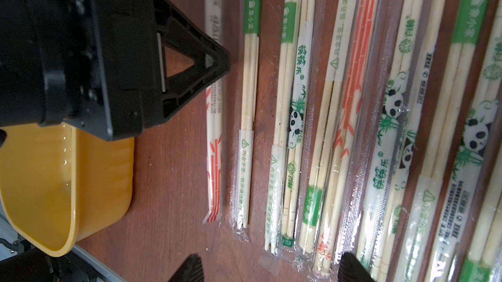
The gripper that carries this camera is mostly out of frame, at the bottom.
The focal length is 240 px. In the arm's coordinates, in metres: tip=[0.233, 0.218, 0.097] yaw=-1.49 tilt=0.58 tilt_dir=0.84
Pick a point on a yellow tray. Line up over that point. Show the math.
Yellow tray: at (63, 173)
Going straight down, the gripper lands at: (324, 205)
Gap right in the picture: about -0.349 m
Gap up in the picture: about -0.014 m (measured parallel to the ground, though from here the point appears above the landing spot)
Picture right, in the arm's axes = (cos(yaw), sin(yaw)) = (cos(-1.49), sin(-1.49)) = (0.081, -0.997)
Picture up, in the arm's axes = (-sin(yaw), cos(yaw)) = (0.997, 0.081)
Move = gap right * picture right + gap up * picture up = -0.349 * (0.081, -0.997) + (-0.014) * (0.997, 0.081) = (-0.042, 0.347) m
New position = tip + move = (0.233, 0.218) + (-0.042, 0.347) = (0.191, 0.565) m
Distance to move = sqrt((-0.042)^2 + 0.347^2) = 0.350 m
Lined up before the move (within 0.02 m)? 0.350 >= 0.02, so no
